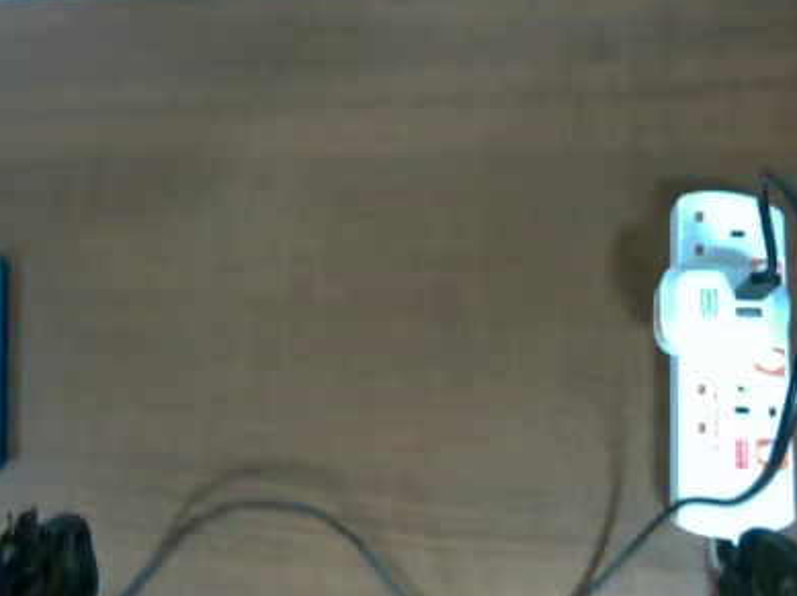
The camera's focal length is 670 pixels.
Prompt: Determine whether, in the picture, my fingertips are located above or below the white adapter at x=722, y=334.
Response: below

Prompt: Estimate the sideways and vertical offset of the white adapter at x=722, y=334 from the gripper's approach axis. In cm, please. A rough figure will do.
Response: right 17 centimetres / down 9 centimetres

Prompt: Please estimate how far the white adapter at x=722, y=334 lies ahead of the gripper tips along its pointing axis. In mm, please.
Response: about 258 millimetres

